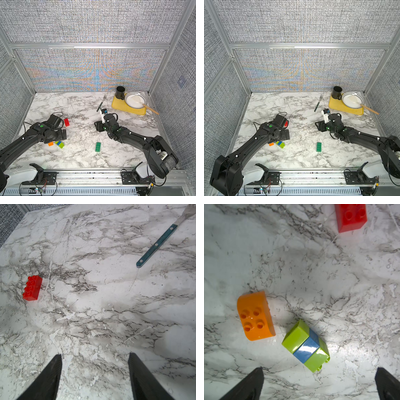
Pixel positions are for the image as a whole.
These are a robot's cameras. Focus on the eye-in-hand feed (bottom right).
The lime-blue-lime stem at x=305, y=346 lies to the gripper's left.
Lining my fingers up with the orange rounded brick at x=254, y=316 takes a sideways move of 79mm to the left.
Looking down the gripper's axis, the fingertips are behind the lime-blue-lime stem at x=305, y=346 by 46mm.
Looking through the camera, the orange rounded brick at x=254, y=316 is about 147mm away.
